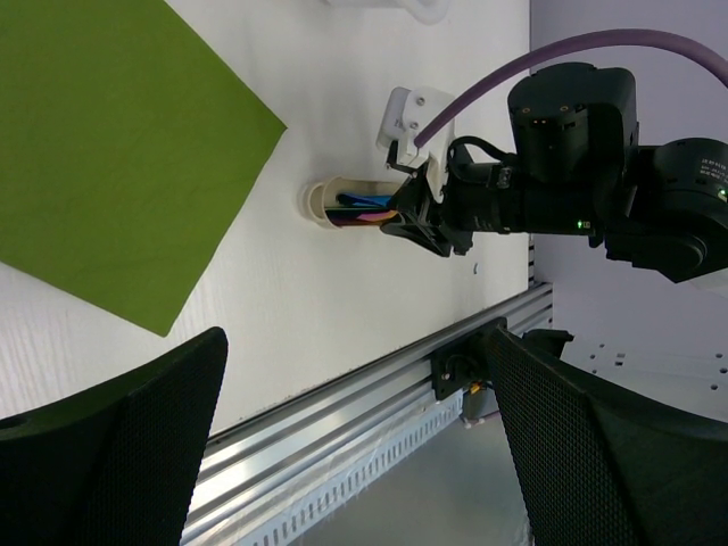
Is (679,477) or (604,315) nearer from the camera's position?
(679,477)

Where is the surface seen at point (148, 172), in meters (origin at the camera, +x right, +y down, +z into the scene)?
(-0.150, -0.071, 0.307)

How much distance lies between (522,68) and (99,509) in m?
0.302

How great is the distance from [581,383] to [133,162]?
1.003ft

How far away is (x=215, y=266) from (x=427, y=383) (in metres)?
0.336

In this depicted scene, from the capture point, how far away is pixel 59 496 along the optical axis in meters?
0.065

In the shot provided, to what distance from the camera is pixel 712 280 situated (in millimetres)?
293

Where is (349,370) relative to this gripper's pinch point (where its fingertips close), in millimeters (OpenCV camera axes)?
(-13, 82, 324)

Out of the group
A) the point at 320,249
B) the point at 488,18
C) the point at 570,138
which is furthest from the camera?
the point at 488,18

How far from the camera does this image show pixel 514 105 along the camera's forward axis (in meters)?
0.274

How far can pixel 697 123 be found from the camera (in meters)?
0.668

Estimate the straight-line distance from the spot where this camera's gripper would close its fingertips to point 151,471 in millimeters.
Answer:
74

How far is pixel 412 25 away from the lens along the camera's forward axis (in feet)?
1.649

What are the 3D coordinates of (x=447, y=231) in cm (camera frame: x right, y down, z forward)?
(6.8, -3.6, 36.9)

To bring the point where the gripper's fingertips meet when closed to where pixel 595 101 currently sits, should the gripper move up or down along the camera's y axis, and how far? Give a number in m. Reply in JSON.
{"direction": "up", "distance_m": 0.117}

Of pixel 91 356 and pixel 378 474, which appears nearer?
pixel 91 356

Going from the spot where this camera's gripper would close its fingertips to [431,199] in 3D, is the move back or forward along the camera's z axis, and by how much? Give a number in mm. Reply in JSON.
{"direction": "forward", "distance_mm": 197}

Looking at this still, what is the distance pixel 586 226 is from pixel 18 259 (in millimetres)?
365

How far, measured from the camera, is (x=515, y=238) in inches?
29.14

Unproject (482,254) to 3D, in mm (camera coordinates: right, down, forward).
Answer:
(175, -31, 663)

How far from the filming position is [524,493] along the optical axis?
0.372ft

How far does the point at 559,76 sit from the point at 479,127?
37.2 cm

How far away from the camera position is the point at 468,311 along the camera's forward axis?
2.116ft

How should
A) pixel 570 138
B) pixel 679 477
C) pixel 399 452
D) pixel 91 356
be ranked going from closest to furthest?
pixel 679 477
pixel 570 138
pixel 91 356
pixel 399 452

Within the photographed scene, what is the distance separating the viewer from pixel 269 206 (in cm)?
38.3

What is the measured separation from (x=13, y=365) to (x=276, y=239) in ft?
0.668

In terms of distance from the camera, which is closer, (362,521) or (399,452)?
(362,521)
